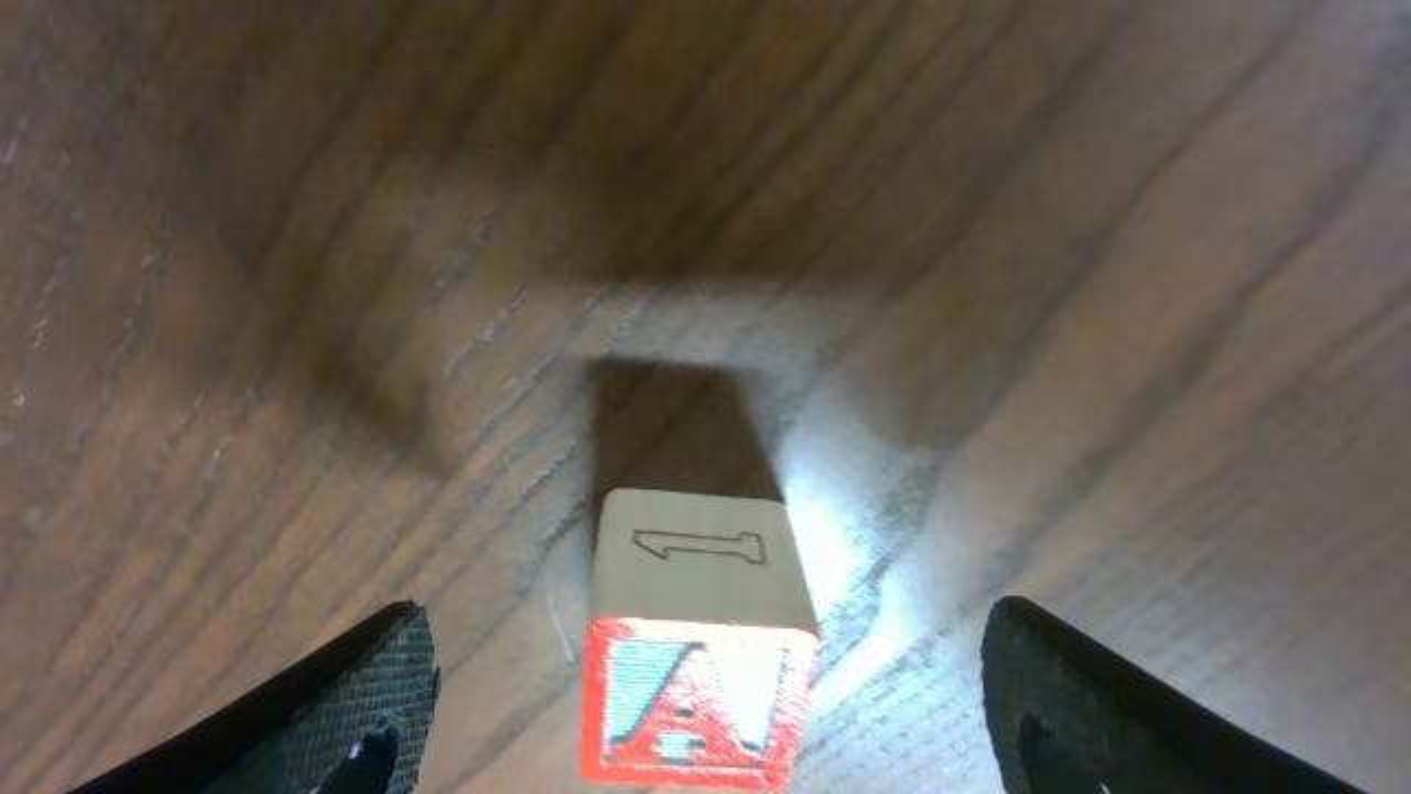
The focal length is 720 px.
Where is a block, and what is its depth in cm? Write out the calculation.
Position in the image: (702, 631)
Endpoints: (589, 633), (817, 652)
Size in pixels = √((817 - 589)² + (652 - 633)²) = 229 px
True size ≈ 2.9 cm
Depth = focal length × true size / size in pixels = 720 × 2.9 / 229 = 9.1 cm
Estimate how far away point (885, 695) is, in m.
0.136
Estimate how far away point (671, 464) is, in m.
0.114
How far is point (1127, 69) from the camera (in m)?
0.093
